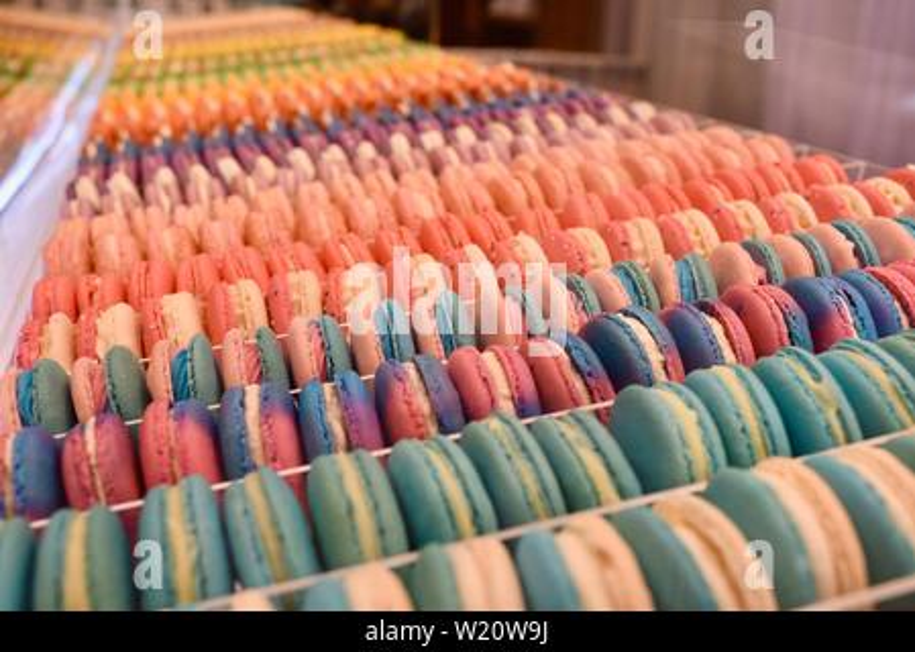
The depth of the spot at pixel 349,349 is 0.521 m.
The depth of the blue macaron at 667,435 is 0.424 m.
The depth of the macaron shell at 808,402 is 0.440 m.
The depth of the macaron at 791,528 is 0.380 m.
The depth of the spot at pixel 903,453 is 0.416 m.
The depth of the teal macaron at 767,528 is 0.382 m.
